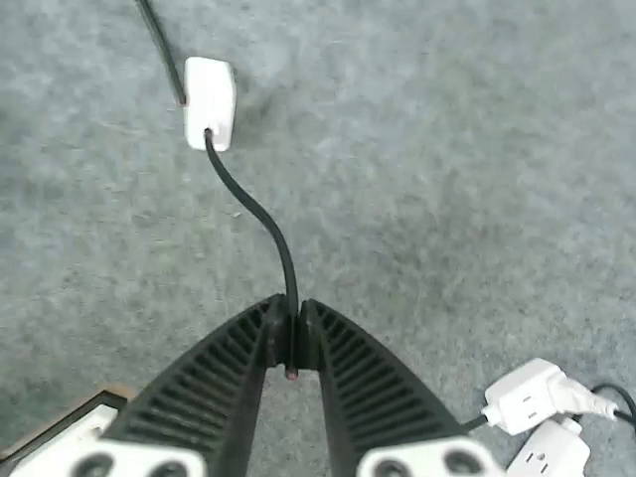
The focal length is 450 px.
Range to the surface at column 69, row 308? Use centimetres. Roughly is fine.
23 centimetres
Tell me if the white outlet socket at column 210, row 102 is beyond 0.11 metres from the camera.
Yes
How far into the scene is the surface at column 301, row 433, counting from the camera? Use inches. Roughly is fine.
11 inches
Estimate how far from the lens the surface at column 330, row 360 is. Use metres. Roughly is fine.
0.10 metres
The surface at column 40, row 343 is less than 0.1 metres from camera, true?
No
